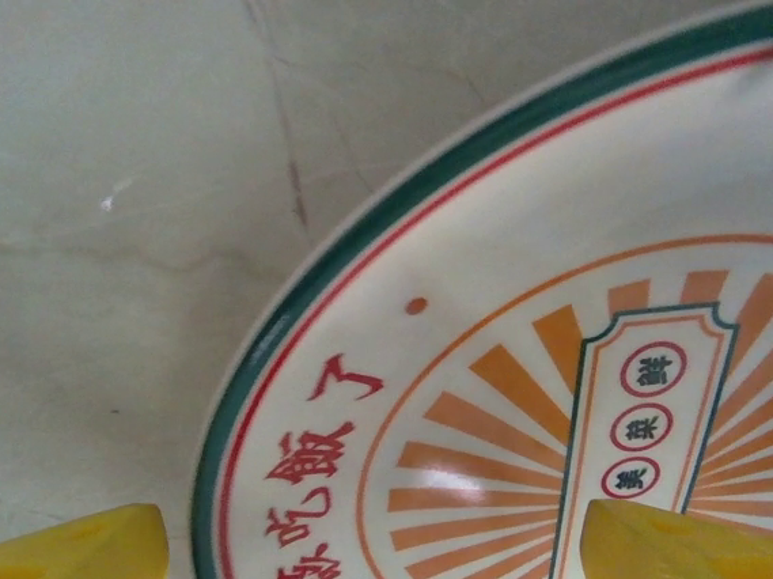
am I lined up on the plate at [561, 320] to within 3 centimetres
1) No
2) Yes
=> 1) No
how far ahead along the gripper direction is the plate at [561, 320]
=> 0.7 centimetres
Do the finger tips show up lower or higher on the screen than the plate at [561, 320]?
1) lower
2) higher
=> 1) lower
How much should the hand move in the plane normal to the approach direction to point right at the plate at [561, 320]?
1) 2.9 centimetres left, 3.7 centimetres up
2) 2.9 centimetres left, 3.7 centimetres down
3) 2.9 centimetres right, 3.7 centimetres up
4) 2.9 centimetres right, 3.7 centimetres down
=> 3) 2.9 centimetres right, 3.7 centimetres up
